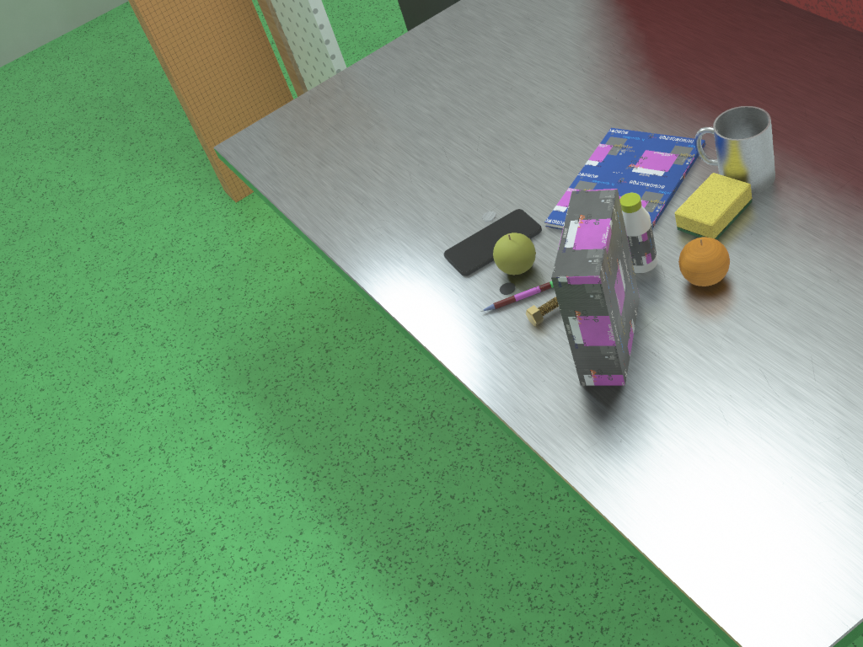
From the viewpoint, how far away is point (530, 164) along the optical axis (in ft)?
6.490

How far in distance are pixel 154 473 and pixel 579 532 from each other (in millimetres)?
1045

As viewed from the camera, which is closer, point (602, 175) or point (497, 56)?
point (602, 175)

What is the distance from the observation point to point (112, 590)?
8.199 ft

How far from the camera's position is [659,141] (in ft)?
6.276

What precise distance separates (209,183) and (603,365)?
7.292 feet

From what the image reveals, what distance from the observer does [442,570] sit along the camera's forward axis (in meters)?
2.306

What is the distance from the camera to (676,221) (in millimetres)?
1753

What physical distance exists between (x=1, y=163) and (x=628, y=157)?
2.750m

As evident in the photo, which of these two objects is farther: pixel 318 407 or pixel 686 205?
pixel 318 407

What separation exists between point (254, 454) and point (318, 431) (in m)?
0.159

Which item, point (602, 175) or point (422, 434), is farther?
point (422, 434)

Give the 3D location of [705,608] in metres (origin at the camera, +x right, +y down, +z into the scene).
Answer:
(0.313, 0.326, 1.313)

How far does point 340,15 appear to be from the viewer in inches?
159.33

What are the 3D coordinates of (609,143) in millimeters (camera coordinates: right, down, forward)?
(302, -304, 1944)

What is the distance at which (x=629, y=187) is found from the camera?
185.0cm

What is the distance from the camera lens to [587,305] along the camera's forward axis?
4.845ft
